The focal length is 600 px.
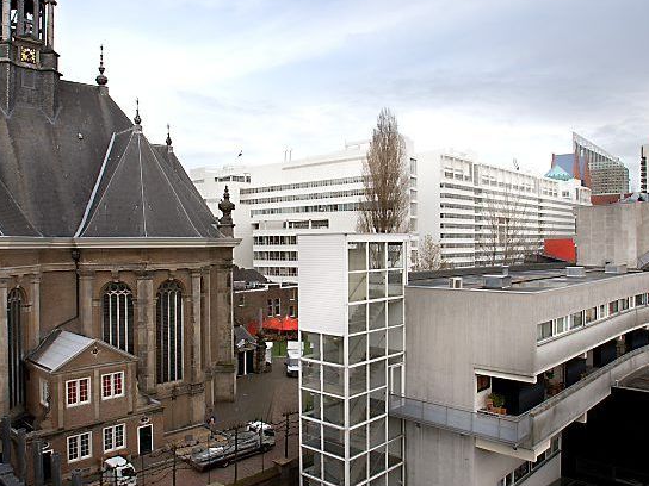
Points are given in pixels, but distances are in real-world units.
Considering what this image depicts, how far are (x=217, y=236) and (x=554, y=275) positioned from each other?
18.8 m

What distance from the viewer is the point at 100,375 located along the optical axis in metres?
26.6

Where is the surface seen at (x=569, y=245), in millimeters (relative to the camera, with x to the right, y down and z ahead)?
(29205, 327, 71057)

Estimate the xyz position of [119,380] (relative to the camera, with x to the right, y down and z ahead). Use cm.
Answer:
(-929, 624, 2733)

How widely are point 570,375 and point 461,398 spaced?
5.95 meters

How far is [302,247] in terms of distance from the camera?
19.0 m

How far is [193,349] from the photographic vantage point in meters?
32.1

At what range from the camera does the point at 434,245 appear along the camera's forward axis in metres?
71.4

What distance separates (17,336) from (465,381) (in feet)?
67.1

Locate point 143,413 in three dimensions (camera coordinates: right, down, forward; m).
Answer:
(-8.34, 7.89, 27.85)

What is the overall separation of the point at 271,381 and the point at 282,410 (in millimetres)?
6861

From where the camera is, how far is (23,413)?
27.5m

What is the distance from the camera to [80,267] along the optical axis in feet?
96.4

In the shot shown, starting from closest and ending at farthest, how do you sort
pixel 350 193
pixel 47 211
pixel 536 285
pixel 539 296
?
pixel 539 296, pixel 536 285, pixel 47 211, pixel 350 193

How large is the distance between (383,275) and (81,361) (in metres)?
14.9

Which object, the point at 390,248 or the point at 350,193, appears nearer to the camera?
the point at 390,248

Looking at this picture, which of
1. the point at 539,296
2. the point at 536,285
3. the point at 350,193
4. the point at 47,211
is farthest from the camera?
the point at 350,193

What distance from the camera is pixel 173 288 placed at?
32.2m

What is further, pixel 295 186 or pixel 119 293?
pixel 295 186

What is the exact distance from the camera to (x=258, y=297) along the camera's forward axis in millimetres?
54975

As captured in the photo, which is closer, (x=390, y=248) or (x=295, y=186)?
(x=390, y=248)

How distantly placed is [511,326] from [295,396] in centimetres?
2226

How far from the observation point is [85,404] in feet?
85.8
